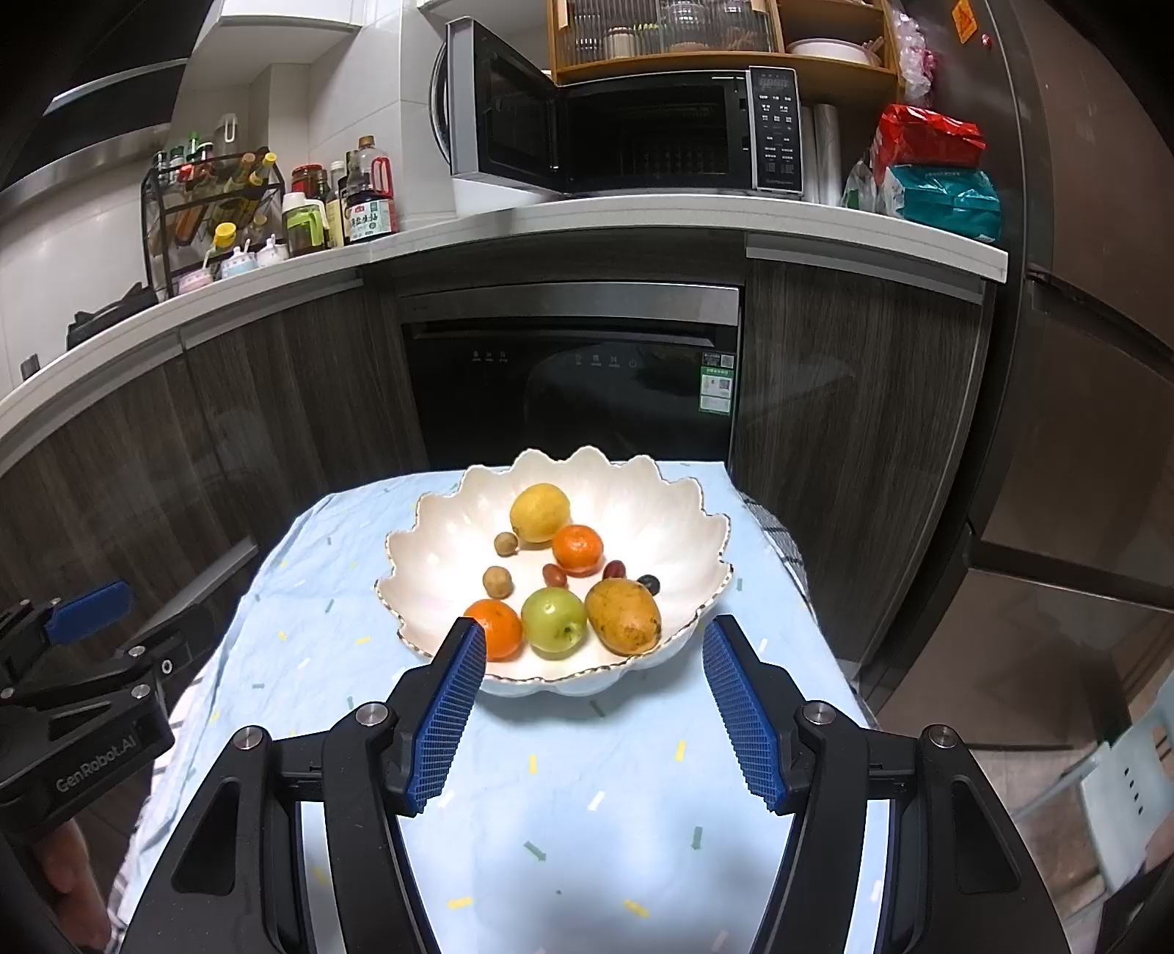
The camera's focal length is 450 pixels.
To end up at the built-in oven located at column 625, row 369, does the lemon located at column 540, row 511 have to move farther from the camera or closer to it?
farther
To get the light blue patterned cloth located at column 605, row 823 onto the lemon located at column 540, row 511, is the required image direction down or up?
up
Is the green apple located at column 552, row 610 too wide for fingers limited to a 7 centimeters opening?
no
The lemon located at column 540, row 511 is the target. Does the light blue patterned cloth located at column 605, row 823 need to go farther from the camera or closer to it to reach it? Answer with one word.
farther
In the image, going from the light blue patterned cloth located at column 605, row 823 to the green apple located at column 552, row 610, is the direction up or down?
up
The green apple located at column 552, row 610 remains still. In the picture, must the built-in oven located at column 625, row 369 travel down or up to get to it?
down
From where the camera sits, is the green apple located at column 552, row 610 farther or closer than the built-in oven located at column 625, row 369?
closer
